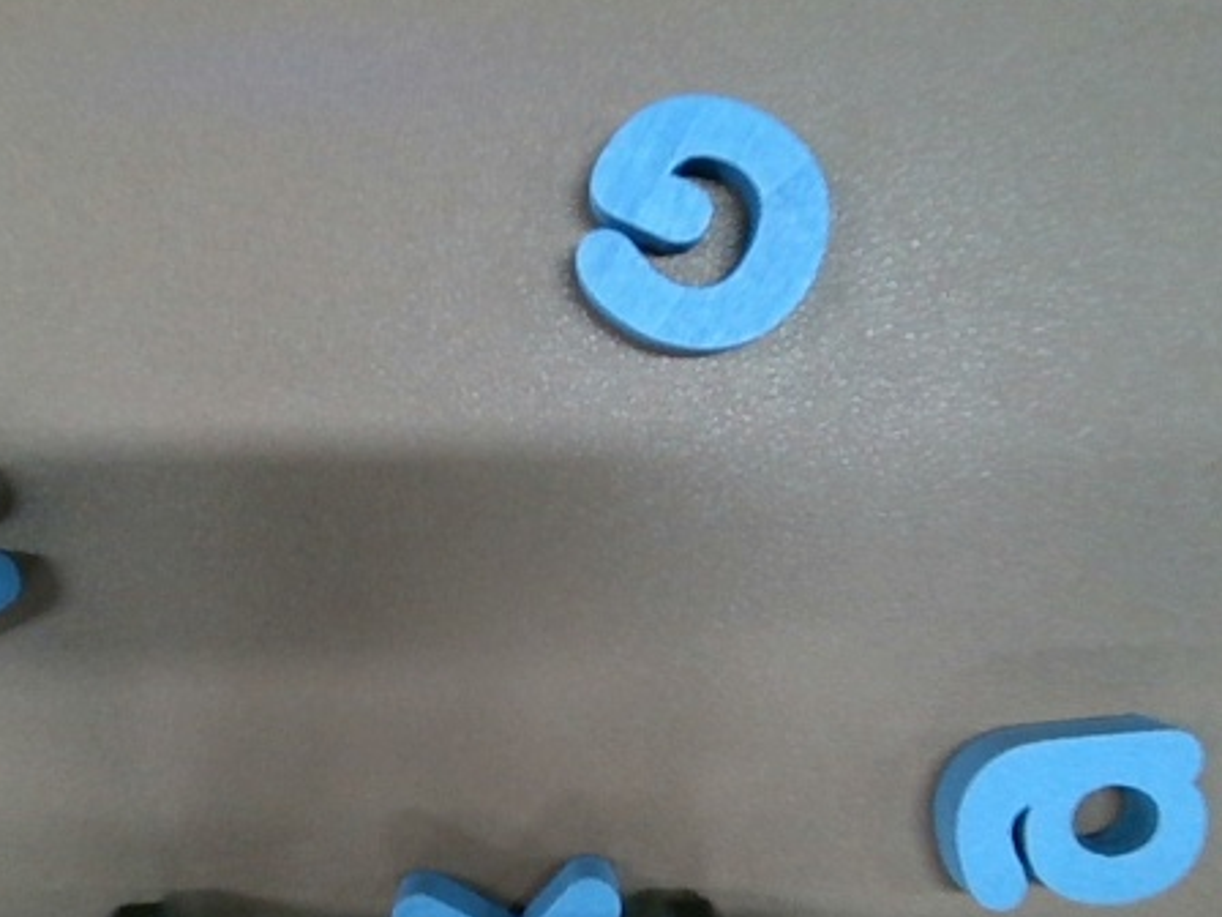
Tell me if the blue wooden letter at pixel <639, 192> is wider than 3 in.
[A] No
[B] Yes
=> [A] No
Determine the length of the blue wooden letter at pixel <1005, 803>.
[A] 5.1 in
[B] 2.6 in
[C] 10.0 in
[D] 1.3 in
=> [D] 1.3 in
